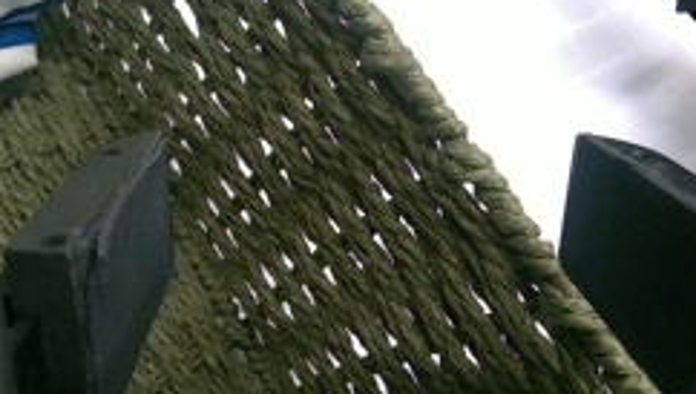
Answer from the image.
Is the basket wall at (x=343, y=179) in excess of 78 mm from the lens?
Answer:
yes
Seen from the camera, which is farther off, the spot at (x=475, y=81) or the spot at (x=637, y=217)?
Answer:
spot at (x=475, y=81)
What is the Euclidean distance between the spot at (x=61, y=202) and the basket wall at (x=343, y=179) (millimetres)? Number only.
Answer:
79
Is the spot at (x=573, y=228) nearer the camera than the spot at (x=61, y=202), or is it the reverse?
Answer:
spot at (x=61, y=202)
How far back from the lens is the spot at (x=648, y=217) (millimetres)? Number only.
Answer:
88
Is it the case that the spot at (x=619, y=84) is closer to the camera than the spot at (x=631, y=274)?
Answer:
no
